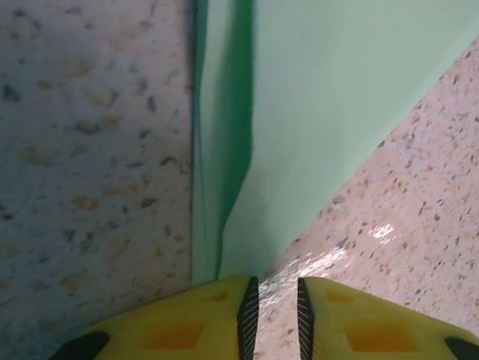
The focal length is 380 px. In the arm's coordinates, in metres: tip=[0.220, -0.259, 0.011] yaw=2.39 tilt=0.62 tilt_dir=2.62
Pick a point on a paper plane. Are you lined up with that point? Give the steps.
Paper plane: pixel (349, 66)
Where the gripper would land if it went straight down: (266, 284)
Error right in the picture ~ 0.022 m
Error up in the picture ~ 0.053 m
Picture right, in the arm's axes = (cos(yaw), sin(yaw)) = (cos(2.39), sin(2.39)) = (-0.731, 0.683)
Picture up, in the arm's axes = (-sin(yaw), cos(yaw)) = (-0.683, -0.731)
Move = error right * picture right + error up * picture up = 0.022 * (-0.731, 0.683) + 0.053 * (-0.683, -0.731) = (-0.052, -0.024) m
Target = tip + move = (0.220, -0.259) + (-0.052, -0.024) = (0.168, -0.283) m
Length of the move = sqrt((-0.052)**2 + (-0.024)**2) = 0.057 m
Lined up (within 0.02 m)? 0.057 >= 0.02, so no
